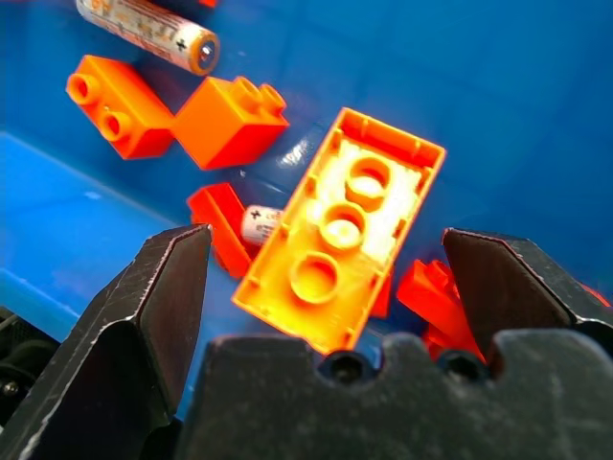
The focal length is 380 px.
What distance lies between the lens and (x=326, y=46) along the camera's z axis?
116 mm

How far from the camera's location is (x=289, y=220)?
0.338 ft

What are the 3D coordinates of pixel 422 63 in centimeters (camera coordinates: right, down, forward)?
(3.5, -4.8, 10.8)

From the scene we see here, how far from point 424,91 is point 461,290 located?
58mm

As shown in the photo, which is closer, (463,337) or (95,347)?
(95,347)

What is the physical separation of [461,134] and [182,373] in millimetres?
96

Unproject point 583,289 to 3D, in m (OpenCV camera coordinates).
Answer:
(0.049, 0.011, 0.066)

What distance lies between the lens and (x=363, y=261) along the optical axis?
0.102 meters

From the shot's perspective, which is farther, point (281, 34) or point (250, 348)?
point (281, 34)

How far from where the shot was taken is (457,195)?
113 millimetres

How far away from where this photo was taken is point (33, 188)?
0.136 meters

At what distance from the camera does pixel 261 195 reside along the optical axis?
133mm

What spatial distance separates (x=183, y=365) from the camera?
0.076m

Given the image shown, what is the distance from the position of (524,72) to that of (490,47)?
0.037 feet

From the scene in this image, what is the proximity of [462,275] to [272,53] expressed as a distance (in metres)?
0.089

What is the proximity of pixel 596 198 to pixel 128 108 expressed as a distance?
0.460ft

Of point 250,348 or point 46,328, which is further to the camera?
point 46,328

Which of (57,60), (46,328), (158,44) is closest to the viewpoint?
(46,328)

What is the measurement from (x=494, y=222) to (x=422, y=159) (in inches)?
1.17

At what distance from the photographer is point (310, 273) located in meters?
0.099

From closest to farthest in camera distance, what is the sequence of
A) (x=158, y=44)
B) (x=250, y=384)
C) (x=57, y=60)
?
(x=250, y=384) < (x=158, y=44) < (x=57, y=60)

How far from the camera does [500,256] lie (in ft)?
0.254

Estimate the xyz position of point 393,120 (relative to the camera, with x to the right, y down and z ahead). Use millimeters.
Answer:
(28, -33, 114)
